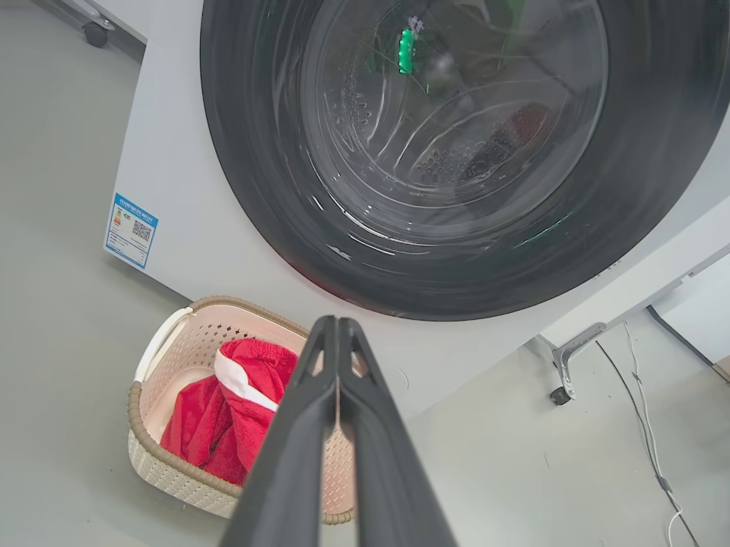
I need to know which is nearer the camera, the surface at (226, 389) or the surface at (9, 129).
the surface at (226, 389)

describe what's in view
A gripper points toward a white front-loading washer with a dark round door, with a basket holding a red and white cloth on the grey floor beside it.

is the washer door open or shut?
The washer door is shut.

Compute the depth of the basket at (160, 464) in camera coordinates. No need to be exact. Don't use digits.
thirty-one centimetres

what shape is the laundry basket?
It's a rectangle with rounded corners.

